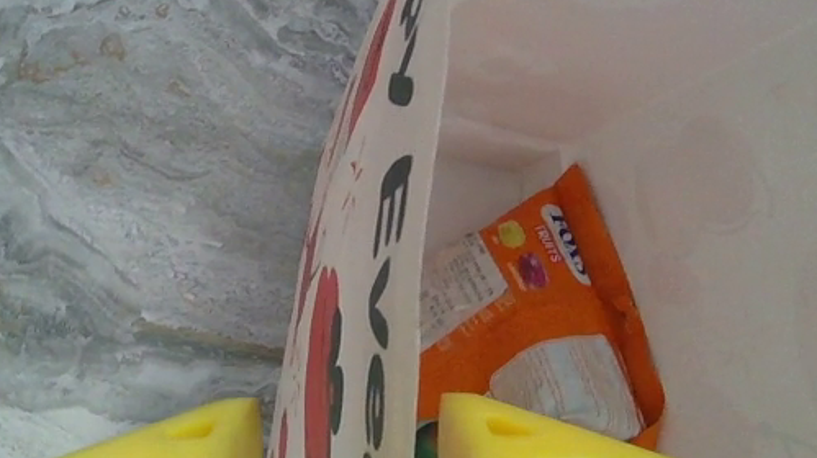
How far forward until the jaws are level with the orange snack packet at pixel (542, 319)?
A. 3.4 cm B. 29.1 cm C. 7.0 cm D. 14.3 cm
D
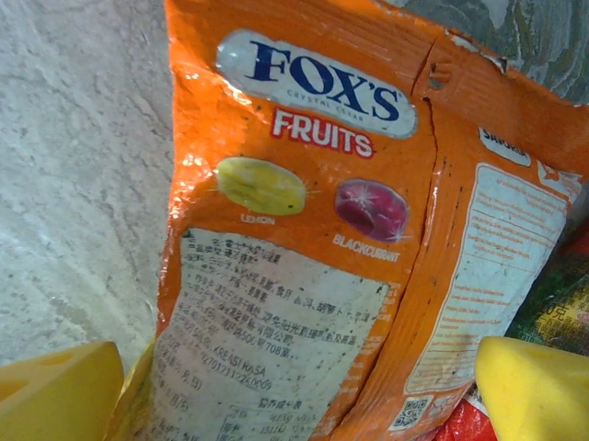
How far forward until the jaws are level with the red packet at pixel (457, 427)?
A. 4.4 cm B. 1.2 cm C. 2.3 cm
C
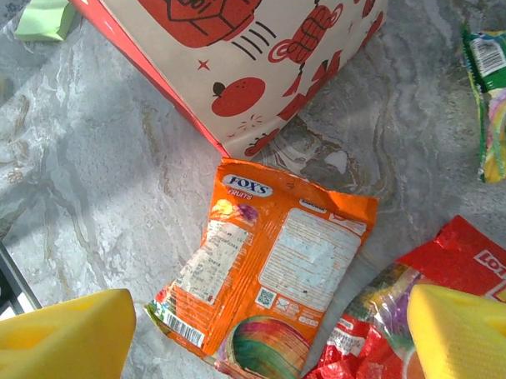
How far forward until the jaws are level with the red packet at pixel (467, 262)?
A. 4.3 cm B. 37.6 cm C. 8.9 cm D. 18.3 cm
C
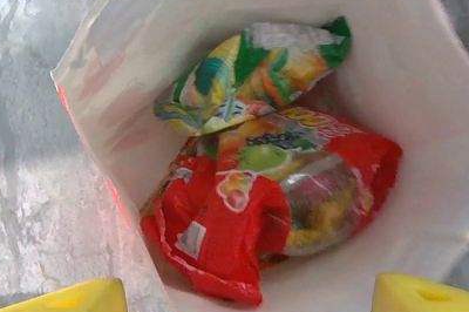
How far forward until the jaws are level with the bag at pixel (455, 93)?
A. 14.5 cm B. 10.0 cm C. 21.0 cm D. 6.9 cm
A
